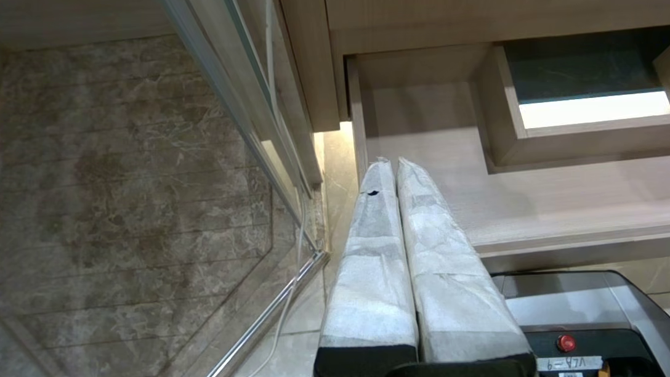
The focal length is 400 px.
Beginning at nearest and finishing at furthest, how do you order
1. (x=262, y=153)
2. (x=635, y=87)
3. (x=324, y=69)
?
(x=262, y=153), (x=324, y=69), (x=635, y=87)

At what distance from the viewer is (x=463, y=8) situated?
54.5cm

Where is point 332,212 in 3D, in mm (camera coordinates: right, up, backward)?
(-7, -60, -979)

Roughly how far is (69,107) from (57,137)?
0.298 feet

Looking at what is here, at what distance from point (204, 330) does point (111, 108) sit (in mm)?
647

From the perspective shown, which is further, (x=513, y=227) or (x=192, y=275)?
(x=192, y=275)

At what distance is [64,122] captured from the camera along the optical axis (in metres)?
1.089

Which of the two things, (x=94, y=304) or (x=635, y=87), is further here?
(x=94, y=304)

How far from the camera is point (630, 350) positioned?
608 millimetres

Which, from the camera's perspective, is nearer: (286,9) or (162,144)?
(286,9)

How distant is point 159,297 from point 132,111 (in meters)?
0.505

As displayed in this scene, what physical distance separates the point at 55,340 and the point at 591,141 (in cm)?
114.9

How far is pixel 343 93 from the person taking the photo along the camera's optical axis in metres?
0.721

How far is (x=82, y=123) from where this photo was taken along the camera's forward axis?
108.4cm

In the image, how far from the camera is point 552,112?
2.518 feet

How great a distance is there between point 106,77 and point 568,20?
1.126 meters

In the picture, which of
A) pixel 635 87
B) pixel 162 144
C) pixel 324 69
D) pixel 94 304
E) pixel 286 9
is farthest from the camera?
pixel 162 144

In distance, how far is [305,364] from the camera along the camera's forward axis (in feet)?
2.770

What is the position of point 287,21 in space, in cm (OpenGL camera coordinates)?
(-6.5, 22.6, -54.3)

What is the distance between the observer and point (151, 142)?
104.8 cm

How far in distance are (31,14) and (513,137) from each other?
1222 mm

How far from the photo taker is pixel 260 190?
988 millimetres

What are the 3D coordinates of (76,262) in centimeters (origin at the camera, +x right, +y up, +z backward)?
(-59.7, -17.2, -94.7)
